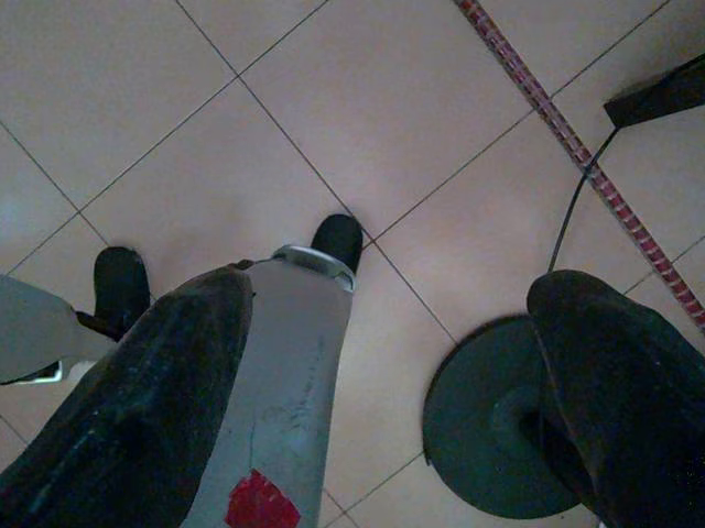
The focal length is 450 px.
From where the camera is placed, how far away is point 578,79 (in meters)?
0.608

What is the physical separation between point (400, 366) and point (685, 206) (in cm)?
46.1

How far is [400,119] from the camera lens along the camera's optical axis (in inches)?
24.76

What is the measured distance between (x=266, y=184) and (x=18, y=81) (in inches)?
14.53

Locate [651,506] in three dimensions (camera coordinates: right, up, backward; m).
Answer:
(0.041, -0.034, -0.061)

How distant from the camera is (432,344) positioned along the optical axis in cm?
66.4

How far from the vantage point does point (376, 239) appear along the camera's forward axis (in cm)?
65.1

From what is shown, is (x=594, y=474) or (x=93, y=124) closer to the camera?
(x=594, y=474)

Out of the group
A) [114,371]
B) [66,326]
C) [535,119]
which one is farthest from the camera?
[535,119]

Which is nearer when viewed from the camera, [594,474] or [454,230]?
[594,474]

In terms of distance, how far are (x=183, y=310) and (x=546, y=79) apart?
0.658 meters

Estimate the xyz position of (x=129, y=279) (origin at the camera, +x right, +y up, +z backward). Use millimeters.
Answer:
(-324, -31, -645)

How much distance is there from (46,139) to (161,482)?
0.728 metres

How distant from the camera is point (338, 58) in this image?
0.613 m

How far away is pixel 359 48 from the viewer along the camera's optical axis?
2.004 ft

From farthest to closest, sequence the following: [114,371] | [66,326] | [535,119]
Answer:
[535,119] > [66,326] > [114,371]

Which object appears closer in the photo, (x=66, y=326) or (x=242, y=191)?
(x=66, y=326)

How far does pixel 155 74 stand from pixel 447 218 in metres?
0.458

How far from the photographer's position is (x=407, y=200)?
2.106 ft

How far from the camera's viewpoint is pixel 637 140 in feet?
2.010

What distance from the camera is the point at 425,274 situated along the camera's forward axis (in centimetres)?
65.2

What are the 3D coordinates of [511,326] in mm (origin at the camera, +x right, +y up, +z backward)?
(227, -97, -637)

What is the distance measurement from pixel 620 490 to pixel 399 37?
0.632m
